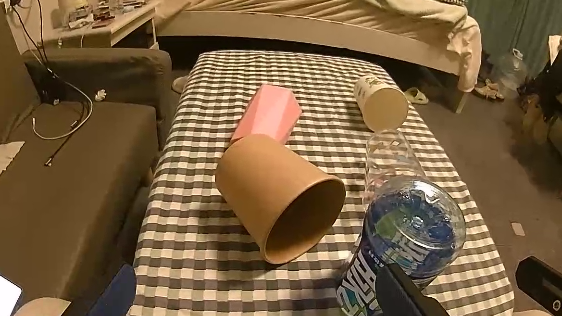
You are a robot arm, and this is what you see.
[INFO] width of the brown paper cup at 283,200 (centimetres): 7
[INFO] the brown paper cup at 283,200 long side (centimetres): 11
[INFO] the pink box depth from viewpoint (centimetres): 32
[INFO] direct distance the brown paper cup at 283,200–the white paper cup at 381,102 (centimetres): 26
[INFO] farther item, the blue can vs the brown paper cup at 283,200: brown paper cup
